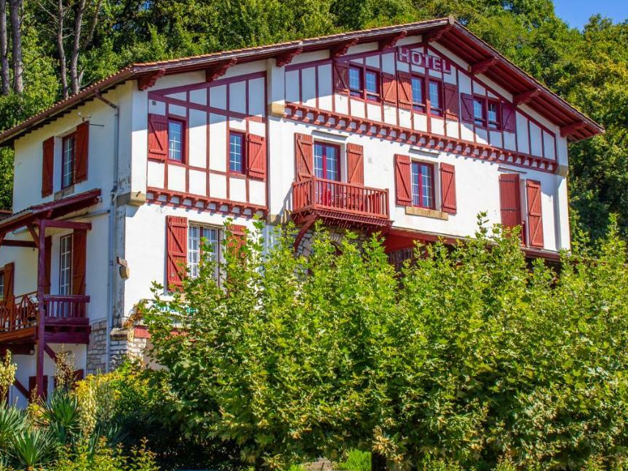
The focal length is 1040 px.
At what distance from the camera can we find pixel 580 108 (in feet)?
142

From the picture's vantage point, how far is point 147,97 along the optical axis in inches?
985

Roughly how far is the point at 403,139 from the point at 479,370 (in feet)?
46.8

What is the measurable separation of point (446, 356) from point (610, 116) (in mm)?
28309

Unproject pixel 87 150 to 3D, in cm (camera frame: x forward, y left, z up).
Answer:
(2641, 580, 219)

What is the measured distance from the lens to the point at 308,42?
2705cm

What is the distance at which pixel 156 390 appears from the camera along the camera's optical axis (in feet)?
53.5

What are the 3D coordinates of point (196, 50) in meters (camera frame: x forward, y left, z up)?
(46.12, 5.26, 8.25)

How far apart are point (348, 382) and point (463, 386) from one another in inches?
80.9

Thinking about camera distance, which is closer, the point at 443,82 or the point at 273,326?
the point at 273,326

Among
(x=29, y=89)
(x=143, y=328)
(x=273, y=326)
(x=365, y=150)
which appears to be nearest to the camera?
(x=273, y=326)

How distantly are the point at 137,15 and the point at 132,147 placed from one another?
2772 cm

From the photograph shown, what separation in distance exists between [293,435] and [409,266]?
226 inches

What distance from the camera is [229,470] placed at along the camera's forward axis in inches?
661

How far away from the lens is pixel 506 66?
31342mm

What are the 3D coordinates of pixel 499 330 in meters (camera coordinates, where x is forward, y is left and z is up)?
(16.47, -2.94, -1.50)

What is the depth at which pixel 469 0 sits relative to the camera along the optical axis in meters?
65.0

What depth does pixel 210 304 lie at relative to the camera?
16471mm

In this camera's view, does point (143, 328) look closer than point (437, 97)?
Yes

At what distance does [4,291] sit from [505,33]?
118ft

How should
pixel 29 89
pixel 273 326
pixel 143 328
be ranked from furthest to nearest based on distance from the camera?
pixel 29 89
pixel 143 328
pixel 273 326

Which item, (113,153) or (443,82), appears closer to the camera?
(113,153)

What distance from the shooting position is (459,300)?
16777 mm
